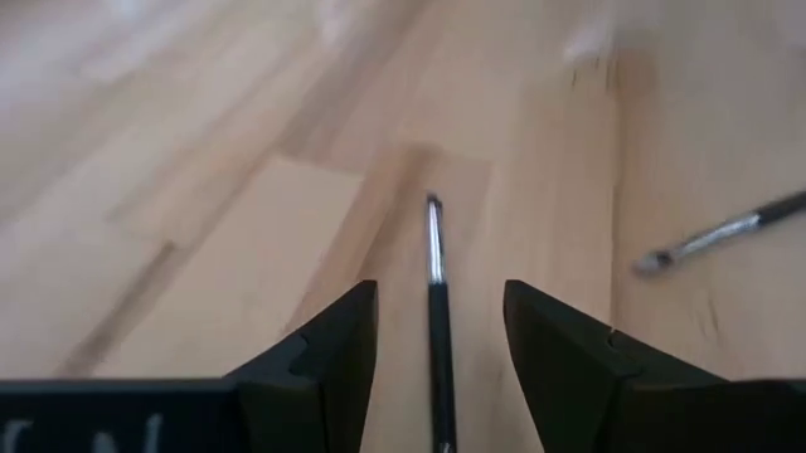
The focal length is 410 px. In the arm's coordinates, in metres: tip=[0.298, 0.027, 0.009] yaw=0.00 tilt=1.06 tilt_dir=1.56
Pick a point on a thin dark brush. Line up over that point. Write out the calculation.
Thin dark brush: pixel (433, 252)
Going straight down, the gripper lands at: (438, 329)
Gap right in the image ≈ 0.000 m
Gap up in the image ≈ 0.028 m
Image right, in the arm's axes = (cos(yaw), sin(yaw)) = (cos(0.00), sin(0.00)) = (1.000, 0.000)
Image up, in the arm's axes = (-sin(yaw), cos(yaw)) = (0.000, 1.000)
Move = gap right * image right + gap up * image up = 0.000 * (1.000, 0.000) + 0.028 * (0.000, 1.000) = (0.000, 0.028) m
Goal = tip + move = (0.298, 0.027) + (0.000, 0.028) = (0.298, 0.055) m
Distance to move = sqrt(0.000^2 + 0.028^2) = 0.028 m
Lined up to begin with (within 0.02 m)? 0.028 >= 0.02, so no
